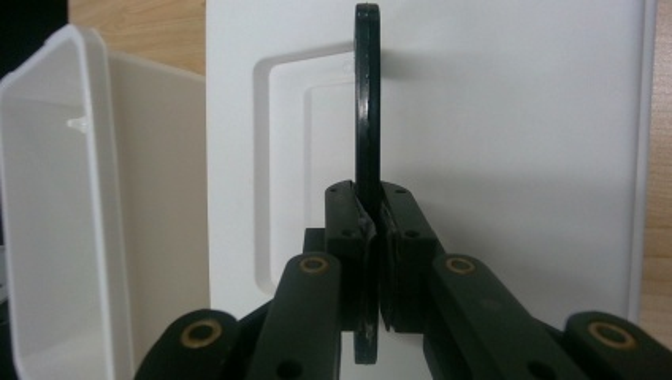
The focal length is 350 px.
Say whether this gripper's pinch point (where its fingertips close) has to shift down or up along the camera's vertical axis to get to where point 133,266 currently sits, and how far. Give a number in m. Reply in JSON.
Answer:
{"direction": "down", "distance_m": 0.036}

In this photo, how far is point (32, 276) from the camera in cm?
29.2

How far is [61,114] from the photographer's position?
303 millimetres

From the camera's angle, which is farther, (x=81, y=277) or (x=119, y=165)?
(x=81, y=277)

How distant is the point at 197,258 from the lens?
0.781ft

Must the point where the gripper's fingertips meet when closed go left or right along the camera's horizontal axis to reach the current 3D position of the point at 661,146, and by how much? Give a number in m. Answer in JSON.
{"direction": "right", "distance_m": 0.153}

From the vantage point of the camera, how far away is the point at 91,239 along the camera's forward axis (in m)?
0.33

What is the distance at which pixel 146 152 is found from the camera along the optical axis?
208 mm

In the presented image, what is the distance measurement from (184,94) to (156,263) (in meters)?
0.11

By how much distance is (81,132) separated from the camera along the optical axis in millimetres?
313

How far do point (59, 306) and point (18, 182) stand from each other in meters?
0.11

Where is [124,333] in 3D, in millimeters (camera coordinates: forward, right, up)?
(190, -117, -79)

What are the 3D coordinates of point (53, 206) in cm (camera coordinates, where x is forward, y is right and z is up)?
(30.3, -25.0, -1.4)

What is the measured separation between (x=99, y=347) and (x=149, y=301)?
6.31 inches

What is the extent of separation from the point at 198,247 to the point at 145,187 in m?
0.06

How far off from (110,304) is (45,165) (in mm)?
193

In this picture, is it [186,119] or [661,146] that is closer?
[661,146]

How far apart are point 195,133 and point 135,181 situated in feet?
0.18

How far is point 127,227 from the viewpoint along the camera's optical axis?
196mm

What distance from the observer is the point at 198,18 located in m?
0.35

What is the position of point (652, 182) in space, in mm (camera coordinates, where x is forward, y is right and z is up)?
(172, 160, 4)

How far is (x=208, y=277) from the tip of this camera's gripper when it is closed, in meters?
0.17

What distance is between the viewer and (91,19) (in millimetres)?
474

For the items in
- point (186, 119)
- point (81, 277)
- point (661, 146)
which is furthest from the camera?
point (81, 277)

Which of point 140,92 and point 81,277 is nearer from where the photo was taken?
point 140,92

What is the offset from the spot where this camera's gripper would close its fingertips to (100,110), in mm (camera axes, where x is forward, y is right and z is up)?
(73, -136, 52)

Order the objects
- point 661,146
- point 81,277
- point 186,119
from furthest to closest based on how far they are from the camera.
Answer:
point 81,277 → point 186,119 → point 661,146
